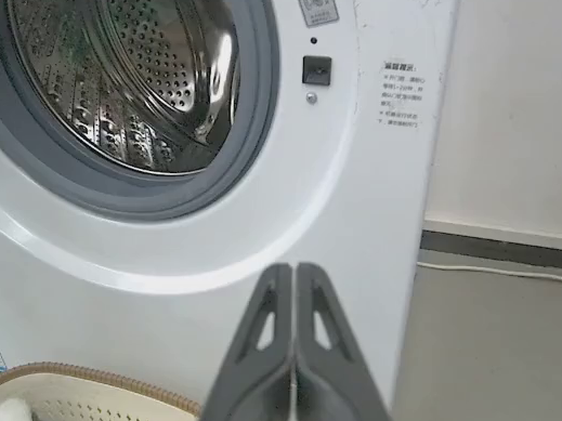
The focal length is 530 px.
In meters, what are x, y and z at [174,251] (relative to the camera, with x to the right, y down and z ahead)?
(-0.110, 0.042, 0.552)

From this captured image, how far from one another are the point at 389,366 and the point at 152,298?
0.257m

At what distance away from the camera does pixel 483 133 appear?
923 mm

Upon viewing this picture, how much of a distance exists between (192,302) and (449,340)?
0.480 m

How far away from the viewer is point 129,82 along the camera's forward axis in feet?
2.671

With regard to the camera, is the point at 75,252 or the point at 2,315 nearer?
the point at 75,252

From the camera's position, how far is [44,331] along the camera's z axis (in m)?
0.657

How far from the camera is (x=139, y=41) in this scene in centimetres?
82.1

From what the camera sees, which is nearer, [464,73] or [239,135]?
[239,135]

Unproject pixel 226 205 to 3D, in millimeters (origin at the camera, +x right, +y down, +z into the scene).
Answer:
(-51, -5, 507)

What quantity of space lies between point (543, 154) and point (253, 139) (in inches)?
25.42

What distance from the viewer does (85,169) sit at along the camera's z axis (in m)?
0.587

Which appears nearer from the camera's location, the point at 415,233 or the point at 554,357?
the point at 415,233

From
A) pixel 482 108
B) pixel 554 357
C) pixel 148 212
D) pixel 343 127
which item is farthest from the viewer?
pixel 482 108

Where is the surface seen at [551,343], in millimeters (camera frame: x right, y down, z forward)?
(432, 212, 835)

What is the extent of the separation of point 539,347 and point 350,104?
2.021 feet

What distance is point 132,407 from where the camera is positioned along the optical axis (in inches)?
22.65

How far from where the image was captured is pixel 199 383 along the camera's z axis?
61.4 cm

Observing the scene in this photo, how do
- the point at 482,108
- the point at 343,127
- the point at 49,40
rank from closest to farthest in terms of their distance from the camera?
the point at 343,127, the point at 49,40, the point at 482,108

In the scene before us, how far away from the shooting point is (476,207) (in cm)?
98.9

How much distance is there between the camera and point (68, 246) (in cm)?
59.6

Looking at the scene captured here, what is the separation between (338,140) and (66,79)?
399mm

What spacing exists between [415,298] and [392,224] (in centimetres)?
54.2
